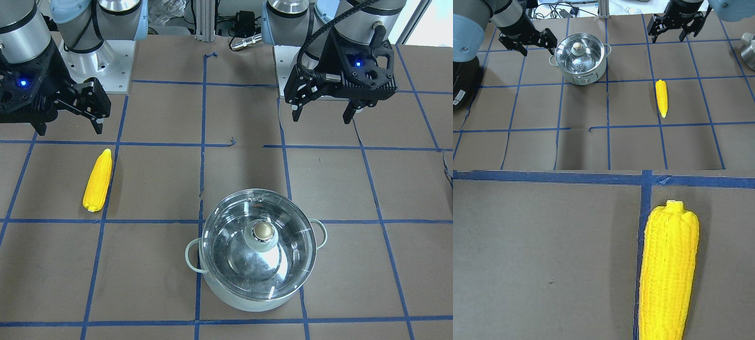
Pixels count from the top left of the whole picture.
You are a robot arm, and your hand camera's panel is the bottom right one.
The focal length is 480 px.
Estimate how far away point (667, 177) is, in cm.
47.2
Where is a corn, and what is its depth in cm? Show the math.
Pixel: (668, 290)
Opposite edges: (640, 290), (691, 296)
Size in pixels = sqrt((691 - 640)^2 + (296 - 290)^2) = 51 px
Physical size ≈ 4.8 cm
Distance = focal length * physical size / size in pixels = 480 * 4.8 / 51 = 45.2 cm
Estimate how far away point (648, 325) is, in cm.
45.8
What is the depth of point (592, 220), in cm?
48.0
